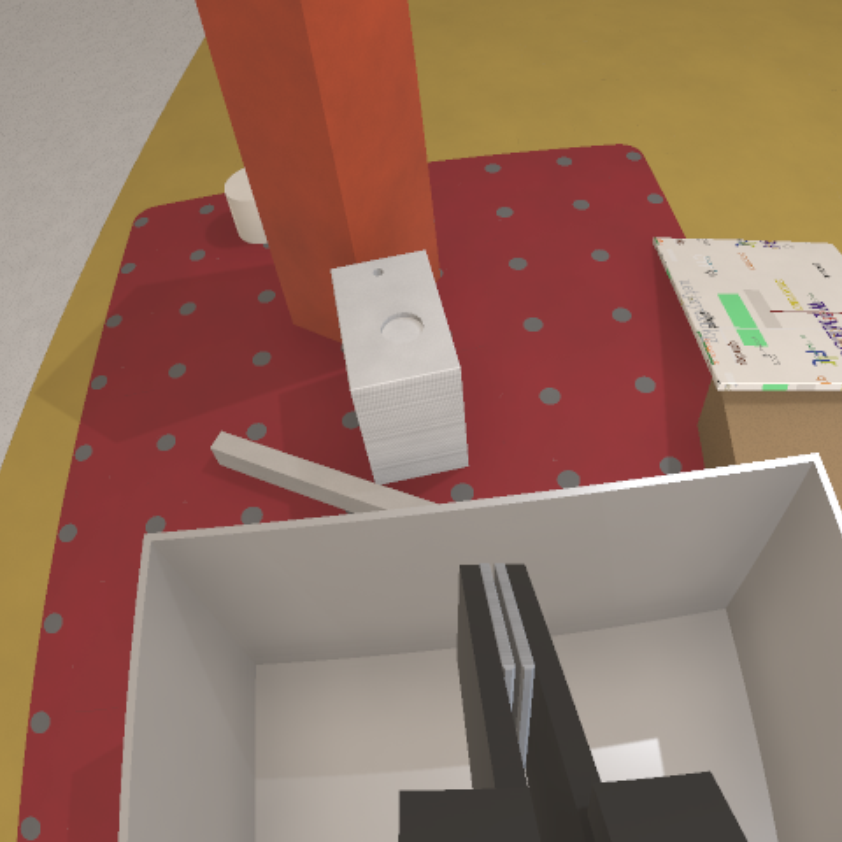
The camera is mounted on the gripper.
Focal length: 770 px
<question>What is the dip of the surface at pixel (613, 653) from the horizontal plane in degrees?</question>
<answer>0°</answer>
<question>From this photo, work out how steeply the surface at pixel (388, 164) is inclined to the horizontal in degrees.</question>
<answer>90°</answer>
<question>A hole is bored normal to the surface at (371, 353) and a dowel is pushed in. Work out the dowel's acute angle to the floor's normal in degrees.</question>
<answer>0°</answer>
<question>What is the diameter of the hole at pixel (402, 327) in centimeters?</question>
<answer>1.9 centimeters</answer>
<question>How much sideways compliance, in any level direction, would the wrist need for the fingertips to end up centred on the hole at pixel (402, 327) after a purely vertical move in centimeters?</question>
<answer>17.6 centimeters</answer>
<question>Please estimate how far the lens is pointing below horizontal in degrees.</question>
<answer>53°</answer>
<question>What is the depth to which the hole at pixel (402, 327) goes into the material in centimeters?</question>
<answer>0.3 centimeters</answer>
